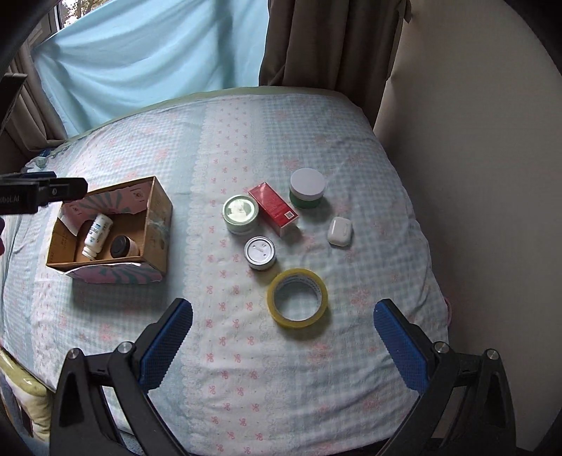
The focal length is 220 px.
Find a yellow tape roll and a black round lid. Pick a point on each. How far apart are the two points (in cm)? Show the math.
Yellow tape roll: at (297, 274), depth ≈ 34.4 cm
Black round lid: at (122, 244), depth ≈ 33.7 cm
Difference in the image plane ≈ 34.1 cm
Depth difference = 34.4 − 33.7 = 0.7 cm
Straight-line distance = √(difference in the image plane² + depth difference²) = √(34.1² + 0.7²) = 34.1 cm
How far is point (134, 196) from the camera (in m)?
0.369
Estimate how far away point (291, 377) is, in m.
0.294
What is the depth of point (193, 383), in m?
0.283
